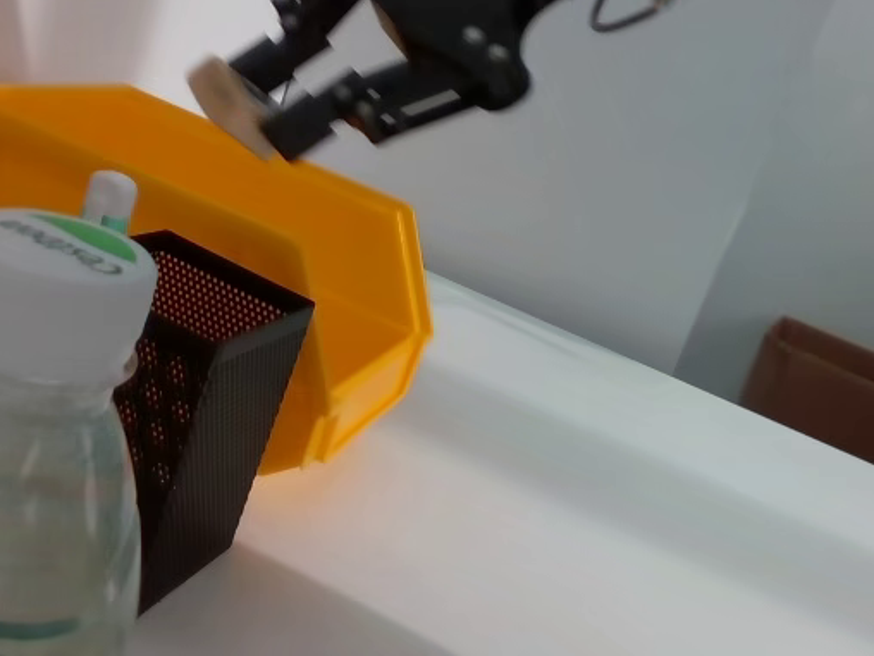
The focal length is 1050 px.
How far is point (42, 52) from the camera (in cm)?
59.0
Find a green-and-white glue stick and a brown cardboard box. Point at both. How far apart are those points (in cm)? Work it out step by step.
Green-and-white glue stick: at (109, 195), depth ~ 32.6 cm
Brown cardboard box: at (849, 408), depth ~ 248.9 cm
Difference in the image plane ~ 117.1 cm
Depth difference = 248.9 - 32.6 = 216.3 cm
Total distance = sqrt(difference in the image plane**2 + depth difference**2) = sqrt(117.1**2 + 216.3**2) = 246.0 cm
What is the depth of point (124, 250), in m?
0.174
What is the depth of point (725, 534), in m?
0.590
